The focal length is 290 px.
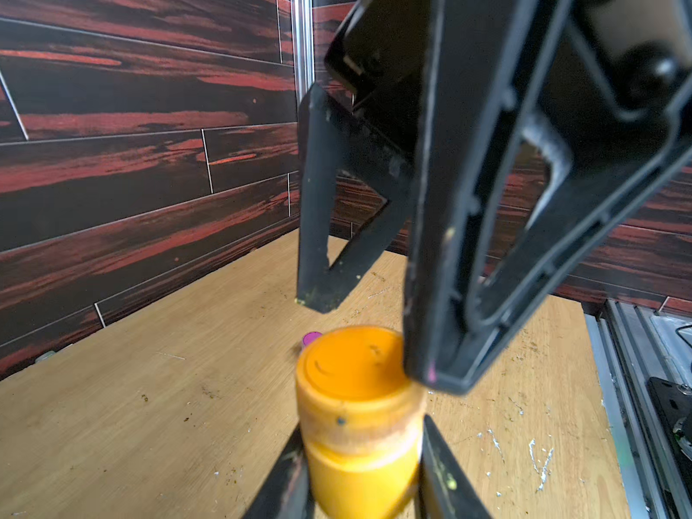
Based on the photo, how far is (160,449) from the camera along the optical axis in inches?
12.28

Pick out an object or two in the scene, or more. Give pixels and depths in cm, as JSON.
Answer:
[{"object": "orange paint jar", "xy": [361, 476], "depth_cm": 6.5}]

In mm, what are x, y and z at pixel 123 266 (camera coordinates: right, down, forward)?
(-352, 11, 480)

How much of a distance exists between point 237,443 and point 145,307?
333mm

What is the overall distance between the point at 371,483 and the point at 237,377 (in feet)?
1.211

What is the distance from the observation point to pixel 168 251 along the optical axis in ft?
1.762

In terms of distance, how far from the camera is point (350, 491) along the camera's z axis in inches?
2.64

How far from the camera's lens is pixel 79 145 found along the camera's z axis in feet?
1.298

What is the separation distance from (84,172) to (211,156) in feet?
0.636

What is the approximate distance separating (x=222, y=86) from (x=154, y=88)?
0.123 meters

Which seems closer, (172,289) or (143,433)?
(143,433)

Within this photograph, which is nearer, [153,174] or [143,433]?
[143,433]

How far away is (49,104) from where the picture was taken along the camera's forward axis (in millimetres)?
364

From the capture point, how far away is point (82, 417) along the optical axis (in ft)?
1.124

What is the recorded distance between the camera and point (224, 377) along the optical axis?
15.35 inches

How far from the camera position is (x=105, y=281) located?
464mm

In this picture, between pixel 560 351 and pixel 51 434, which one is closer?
pixel 51 434

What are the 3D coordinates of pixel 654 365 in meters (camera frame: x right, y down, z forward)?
(0.459, 0.148, 0.405)
